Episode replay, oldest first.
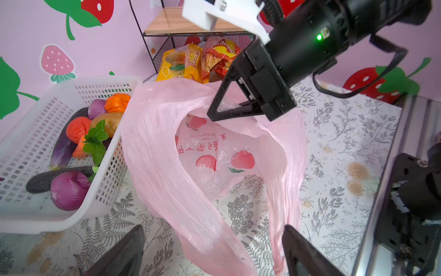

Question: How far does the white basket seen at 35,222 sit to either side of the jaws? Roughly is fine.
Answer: left 268 millimeters

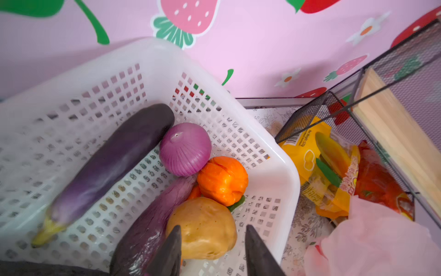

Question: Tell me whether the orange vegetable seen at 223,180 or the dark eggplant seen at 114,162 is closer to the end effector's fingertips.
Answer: the orange vegetable

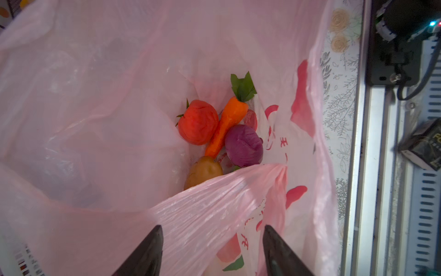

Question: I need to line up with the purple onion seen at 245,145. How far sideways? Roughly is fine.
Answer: right 49 millimeters

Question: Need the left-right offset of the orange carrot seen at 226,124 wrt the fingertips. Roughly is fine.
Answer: right 25 millimeters

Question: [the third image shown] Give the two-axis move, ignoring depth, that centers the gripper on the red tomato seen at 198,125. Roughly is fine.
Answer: left 23 millimeters; up 0 millimeters

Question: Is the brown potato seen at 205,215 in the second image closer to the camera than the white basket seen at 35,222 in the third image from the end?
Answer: yes

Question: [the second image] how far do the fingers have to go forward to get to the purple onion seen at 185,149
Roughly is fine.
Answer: roughly 111 millimeters

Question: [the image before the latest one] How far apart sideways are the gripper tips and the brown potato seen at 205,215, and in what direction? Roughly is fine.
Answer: left 8 millimeters

